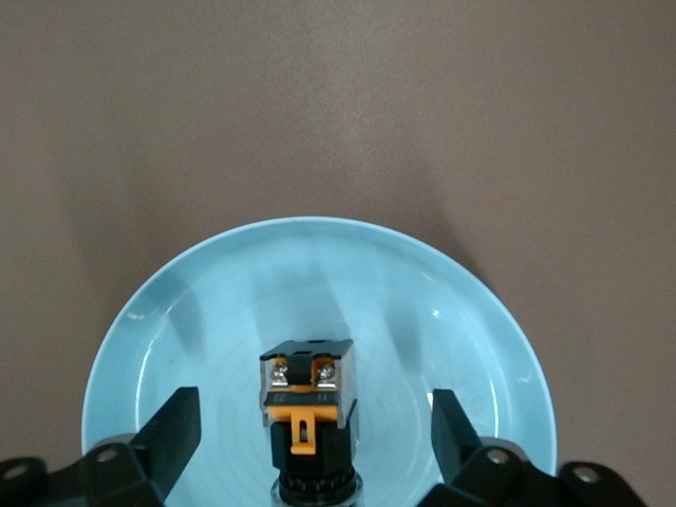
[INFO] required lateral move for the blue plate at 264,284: left
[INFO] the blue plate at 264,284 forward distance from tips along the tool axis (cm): 0.8
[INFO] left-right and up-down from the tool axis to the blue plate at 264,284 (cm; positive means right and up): [-2.1, 5.1]
